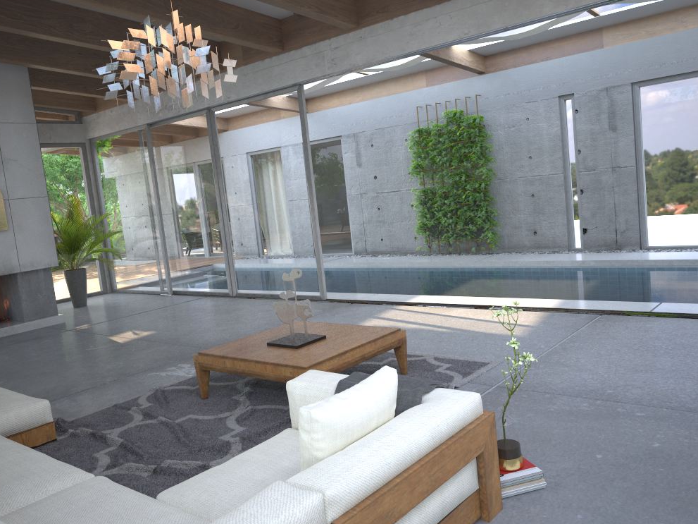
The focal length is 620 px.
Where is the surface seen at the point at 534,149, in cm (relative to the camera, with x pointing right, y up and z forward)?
(305, 184, 1023)

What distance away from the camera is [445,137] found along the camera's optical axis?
11.0 m

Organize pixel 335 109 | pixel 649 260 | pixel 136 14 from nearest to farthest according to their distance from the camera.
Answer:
pixel 136 14 → pixel 649 260 → pixel 335 109

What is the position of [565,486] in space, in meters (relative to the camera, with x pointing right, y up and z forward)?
(0.94, -0.97, 2.72)

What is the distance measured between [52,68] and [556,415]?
733cm

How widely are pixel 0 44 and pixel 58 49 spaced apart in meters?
0.69

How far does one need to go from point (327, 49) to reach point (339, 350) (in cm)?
437

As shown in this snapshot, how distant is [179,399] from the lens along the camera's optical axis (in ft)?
14.8

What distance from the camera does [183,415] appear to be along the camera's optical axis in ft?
13.7

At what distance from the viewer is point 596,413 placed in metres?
3.47

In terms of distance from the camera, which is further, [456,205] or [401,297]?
[456,205]

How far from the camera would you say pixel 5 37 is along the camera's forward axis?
7392 mm

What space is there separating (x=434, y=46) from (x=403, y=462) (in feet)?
17.2

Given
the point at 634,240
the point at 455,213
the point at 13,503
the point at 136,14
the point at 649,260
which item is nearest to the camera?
the point at 13,503

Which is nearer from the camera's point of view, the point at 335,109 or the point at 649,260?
the point at 649,260

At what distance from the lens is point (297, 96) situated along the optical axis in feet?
25.7

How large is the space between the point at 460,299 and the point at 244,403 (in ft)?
11.8

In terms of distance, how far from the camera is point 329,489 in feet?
6.04

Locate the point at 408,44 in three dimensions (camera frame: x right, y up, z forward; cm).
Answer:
(62, 228, 654)

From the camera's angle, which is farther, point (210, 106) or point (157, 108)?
point (210, 106)

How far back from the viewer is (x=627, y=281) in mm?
7482

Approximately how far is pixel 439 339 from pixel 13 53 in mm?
6086

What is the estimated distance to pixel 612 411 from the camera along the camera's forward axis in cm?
348
